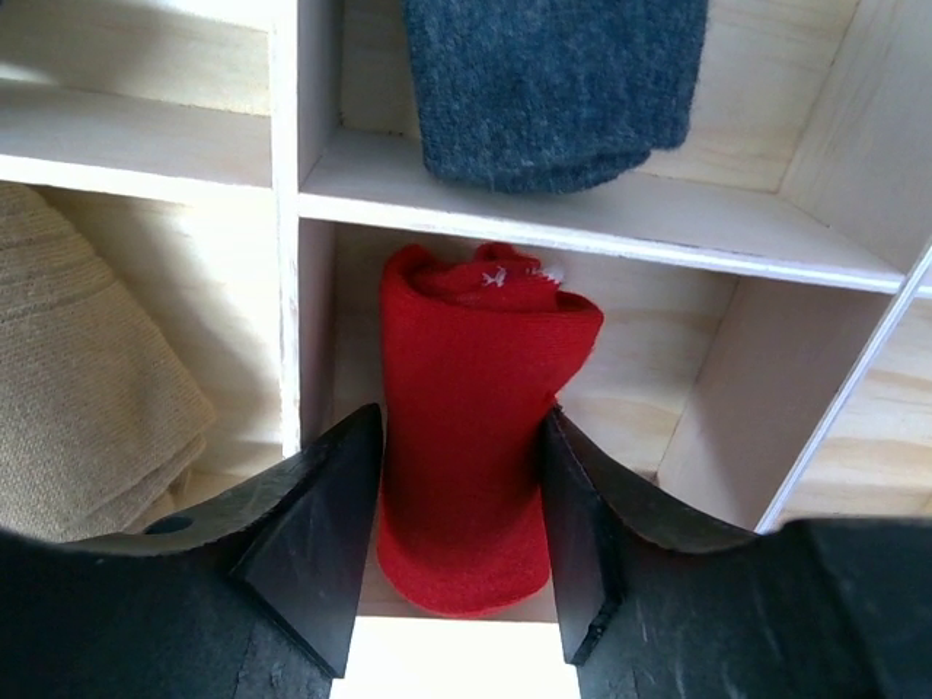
Quick one: fingertip distance to the sock at pixel (484, 335) in cm? A rough figure will do.

4 cm

